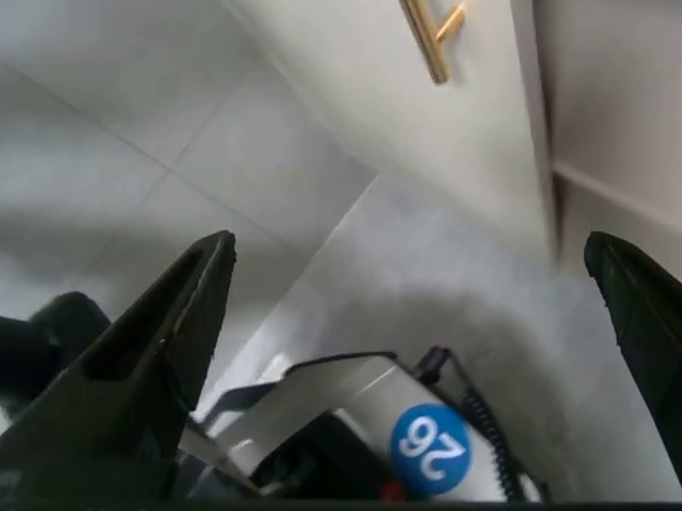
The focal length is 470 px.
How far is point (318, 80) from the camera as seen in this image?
0.583m

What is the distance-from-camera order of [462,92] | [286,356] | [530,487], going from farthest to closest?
[286,356]
[530,487]
[462,92]

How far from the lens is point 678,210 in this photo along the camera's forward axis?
0.355 meters

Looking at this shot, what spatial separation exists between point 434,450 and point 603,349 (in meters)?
0.359

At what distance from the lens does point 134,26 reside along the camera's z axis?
1.770 feet

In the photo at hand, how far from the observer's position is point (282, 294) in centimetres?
100.5

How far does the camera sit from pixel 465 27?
0.904 feet

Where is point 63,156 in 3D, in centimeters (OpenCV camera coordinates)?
(-33.1, -11.9, 58.1)

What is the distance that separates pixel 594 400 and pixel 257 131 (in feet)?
2.209

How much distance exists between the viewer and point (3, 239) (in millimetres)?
599

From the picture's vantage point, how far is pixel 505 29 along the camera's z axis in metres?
0.252

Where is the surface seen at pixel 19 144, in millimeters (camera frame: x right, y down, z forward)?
(-359, -125, 547)

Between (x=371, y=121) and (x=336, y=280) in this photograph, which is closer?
(x=371, y=121)

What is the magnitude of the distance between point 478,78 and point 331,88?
29.9 cm

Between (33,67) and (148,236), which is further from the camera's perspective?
(148,236)

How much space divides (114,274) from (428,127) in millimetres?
525

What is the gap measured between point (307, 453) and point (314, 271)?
44.4 centimetres

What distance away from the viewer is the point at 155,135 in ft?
2.070

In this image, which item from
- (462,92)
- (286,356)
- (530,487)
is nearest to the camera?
(462,92)

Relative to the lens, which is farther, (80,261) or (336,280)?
(336,280)

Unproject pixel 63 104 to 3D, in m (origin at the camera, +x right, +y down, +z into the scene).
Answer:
(-0.312, -0.172, 0.548)

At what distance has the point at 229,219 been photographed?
2.610 ft

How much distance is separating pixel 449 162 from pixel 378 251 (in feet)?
1.428
